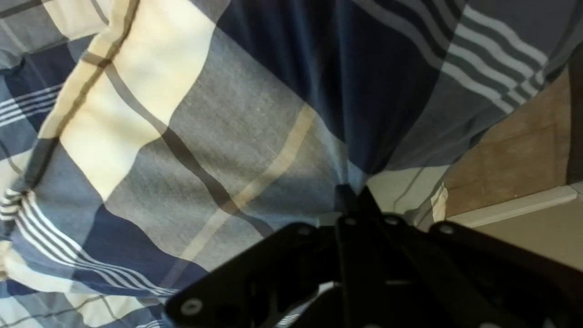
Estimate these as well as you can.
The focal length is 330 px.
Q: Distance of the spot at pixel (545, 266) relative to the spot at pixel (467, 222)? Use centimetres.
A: 162.1 centimetres
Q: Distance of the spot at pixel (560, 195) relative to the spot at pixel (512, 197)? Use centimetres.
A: 18.0 centimetres
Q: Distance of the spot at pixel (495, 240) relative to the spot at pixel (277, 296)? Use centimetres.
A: 7.7 centimetres
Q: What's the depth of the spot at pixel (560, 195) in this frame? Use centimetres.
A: 146.7 centimetres
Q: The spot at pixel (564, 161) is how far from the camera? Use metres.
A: 1.441 metres
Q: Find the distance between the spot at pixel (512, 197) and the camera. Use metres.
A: 1.533 metres
